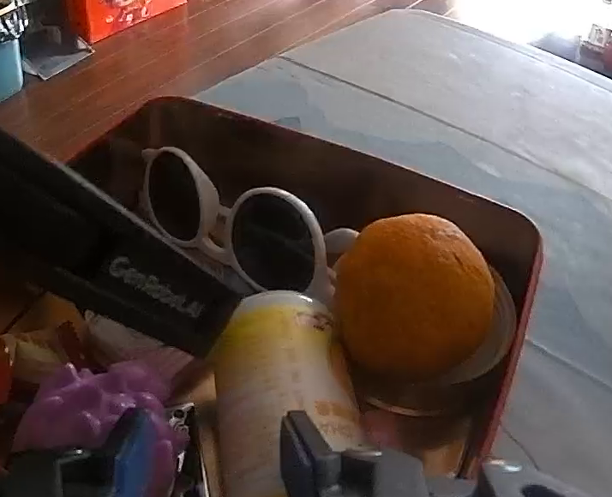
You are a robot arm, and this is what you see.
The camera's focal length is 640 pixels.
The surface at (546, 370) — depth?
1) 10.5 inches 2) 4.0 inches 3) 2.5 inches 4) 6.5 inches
1)

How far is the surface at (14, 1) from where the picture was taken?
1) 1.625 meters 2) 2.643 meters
1)

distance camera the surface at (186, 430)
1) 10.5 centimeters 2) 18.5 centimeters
2)

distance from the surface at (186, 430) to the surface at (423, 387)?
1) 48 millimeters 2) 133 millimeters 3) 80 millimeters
3)

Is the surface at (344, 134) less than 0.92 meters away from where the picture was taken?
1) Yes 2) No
1)

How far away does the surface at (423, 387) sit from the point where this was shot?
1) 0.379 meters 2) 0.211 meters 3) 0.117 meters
2)

